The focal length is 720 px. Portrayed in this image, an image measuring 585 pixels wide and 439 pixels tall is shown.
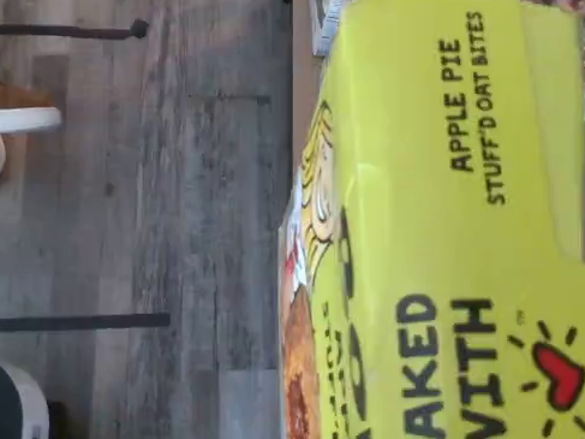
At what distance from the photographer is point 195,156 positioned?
1106mm

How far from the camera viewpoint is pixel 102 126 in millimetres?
1109

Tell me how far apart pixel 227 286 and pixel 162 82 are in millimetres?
345

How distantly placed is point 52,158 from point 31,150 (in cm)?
3.3

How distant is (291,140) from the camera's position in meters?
1.128

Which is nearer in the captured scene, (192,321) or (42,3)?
(192,321)

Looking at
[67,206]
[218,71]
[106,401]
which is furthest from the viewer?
[218,71]

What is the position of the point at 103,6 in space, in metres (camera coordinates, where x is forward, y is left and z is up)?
(1.173, 0.306, 0.344)

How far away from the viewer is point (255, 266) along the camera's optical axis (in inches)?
41.84

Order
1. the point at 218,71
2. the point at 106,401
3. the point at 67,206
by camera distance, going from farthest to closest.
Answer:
the point at 218,71
the point at 67,206
the point at 106,401

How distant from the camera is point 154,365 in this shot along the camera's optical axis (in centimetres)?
100.8

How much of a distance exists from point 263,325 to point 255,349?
0.036 meters

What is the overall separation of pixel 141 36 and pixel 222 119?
19.4 cm

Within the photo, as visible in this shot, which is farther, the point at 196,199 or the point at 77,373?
the point at 196,199

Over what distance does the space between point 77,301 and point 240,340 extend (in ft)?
0.787

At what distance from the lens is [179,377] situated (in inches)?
39.59

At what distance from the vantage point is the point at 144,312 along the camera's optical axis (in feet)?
3.375

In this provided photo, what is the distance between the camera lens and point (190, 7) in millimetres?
1182

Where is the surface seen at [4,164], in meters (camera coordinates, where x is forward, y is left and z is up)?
(1.078, 0.432, 0.083)

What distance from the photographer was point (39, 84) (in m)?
1.124

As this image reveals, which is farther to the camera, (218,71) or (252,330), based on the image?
(218,71)

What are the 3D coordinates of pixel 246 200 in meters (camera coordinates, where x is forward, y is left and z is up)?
(1.092, 0.069, 0.029)

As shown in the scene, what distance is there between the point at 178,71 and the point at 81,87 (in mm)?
153
